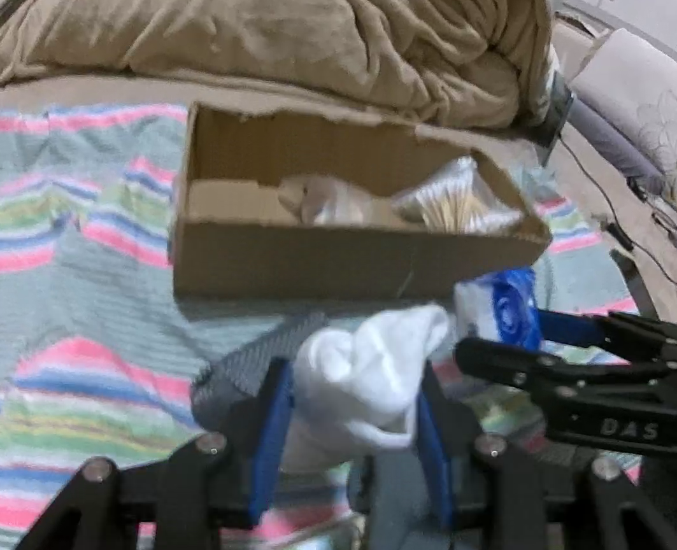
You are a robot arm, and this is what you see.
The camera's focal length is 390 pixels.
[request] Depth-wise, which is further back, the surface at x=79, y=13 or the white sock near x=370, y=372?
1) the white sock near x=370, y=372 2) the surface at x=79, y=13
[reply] 2) the surface at x=79, y=13
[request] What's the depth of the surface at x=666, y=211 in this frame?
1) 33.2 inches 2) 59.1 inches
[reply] 1) 33.2 inches
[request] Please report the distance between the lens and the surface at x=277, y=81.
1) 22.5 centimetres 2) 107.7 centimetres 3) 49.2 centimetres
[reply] 3) 49.2 centimetres
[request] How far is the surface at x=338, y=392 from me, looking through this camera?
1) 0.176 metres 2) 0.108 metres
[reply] 2) 0.108 metres
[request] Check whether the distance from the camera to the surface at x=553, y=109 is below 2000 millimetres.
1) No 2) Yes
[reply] 2) Yes
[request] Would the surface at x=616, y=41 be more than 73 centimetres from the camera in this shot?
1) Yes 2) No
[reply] 1) Yes
